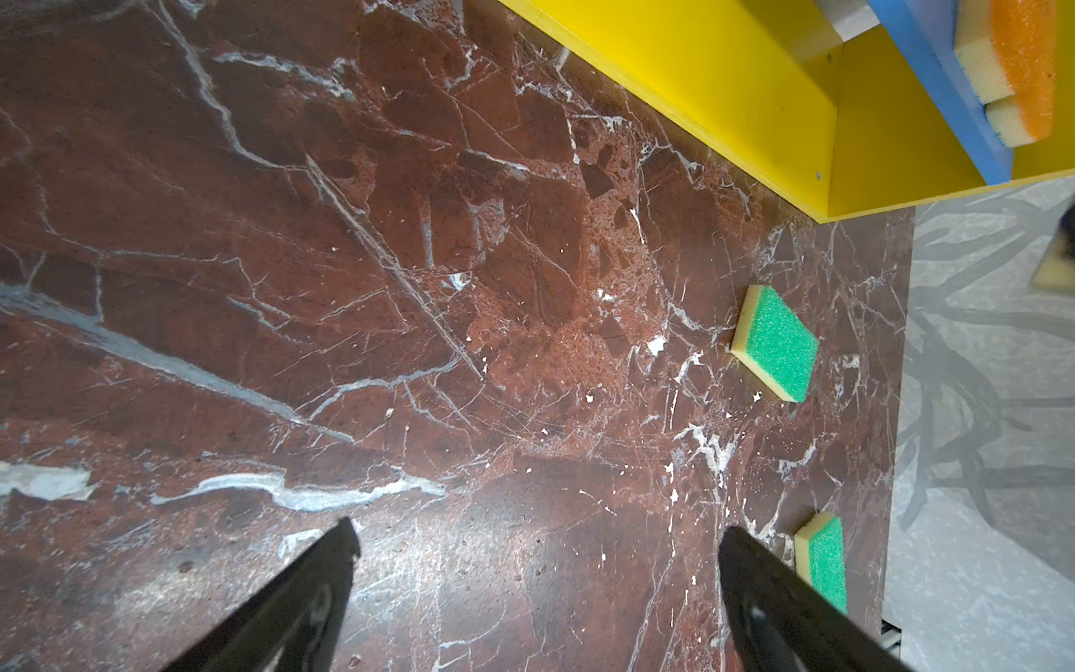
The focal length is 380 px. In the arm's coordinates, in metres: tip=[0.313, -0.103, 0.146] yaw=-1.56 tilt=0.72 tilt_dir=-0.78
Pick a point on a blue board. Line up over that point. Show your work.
Blue board: at (920, 22)
Going straight down, the gripper lands at: (407, 436)
Error right in the picture ≈ 0.233 m
Error up in the picture ≈ 0.208 m
Picture right, in the arm's axes = (cos(yaw), sin(yaw)) = (cos(-1.56), sin(-1.56)) = (0.011, -1.000)
Picture up, in the arm's axes = (-sin(yaw), cos(yaw)) = (1.000, 0.011)
Move = error right · picture right + error up · picture up = 0.233 · (0.011, -1.000) + 0.208 · (1.000, 0.011) = (0.211, -0.231) m
New position = tip + move = (0.313, -0.103) + (0.211, -0.231) = (0.524, -0.334) m
Distance to move = √(0.211² + (-0.231)²) = 0.313 m
Lined up before moving (within 0.02 m)? 0.313 ≥ 0.02, so no
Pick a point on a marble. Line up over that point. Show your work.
Marble: at (378, 269)
Going straight down, the gripper lands at: (407, 436)
Error right in the picture ≈ -0.015 m
Error up in the picture ≈ 0.084 m
Picture right, in the arm's axes = (cos(yaw), sin(yaw)) = (cos(-1.56), sin(-1.56)) = (0.011, -1.000)
Picture up, in the arm's axes = (-sin(yaw), cos(yaw)) = (1.000, 0.011)
Move = error right · picture right + error up · picture up = -0.015 · (0.011, -1.000) + 0.084 · (1.000, 0.011) = (0.084, 0.016) m
New position = tip + move = (0.313, -0.103) + (0.084, 0.016) = (0.397, -0.087) m
Distance to move = √(0.084² + 0.016²) = 0.086 m
Lined up before moving (within 0.02 m)? 0.086 ≥ 0.02, so no
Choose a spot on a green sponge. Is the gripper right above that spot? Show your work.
Green sponge: at (774, 344)
Going straight down, the gripper lands at: (407, 436)
Error right in the picture ≈ 0.337 m
Error up in the picture ≈ 0.044 m
Picture right, in the arm's axes = (cos(yaw), sin(yaw)) = (cos(-1.56), sin(-1.56)) = (0.011, -1.000)
Picture up, in the arm's axes = (-sin(yaw), cos(yaw)) = (1.000, 0.011)
Move = error right · picture right + error up · picture up = 0.337 · (0.011, -1.000) + 0.044 · (1.000, 0.011) = (0.048, -0.337) m
New position = tip + move = (0.313, -0.103) + (0.048, -0.337) = (0.361, -0.440) m
Distance to move = √(0.048² + (-0.337)²) = 0.340 m
Lined up (within 0.02 m)? 0.340 ≥ 0.02, so no
